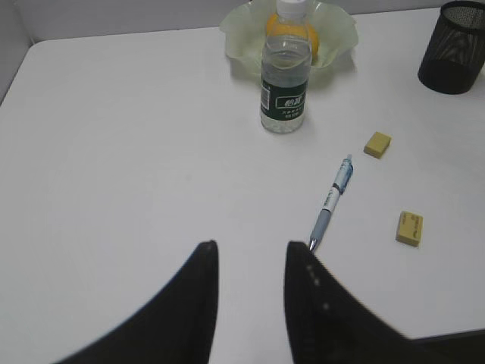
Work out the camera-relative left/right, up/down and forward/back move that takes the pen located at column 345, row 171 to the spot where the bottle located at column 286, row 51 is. 7.4 cm to the left / 13.4 cm up / 2.7 cm back.
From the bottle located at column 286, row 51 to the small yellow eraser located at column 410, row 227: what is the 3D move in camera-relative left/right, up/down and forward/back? 12.4 cm to the right / 19.2 cm down / 3.1 cm back.
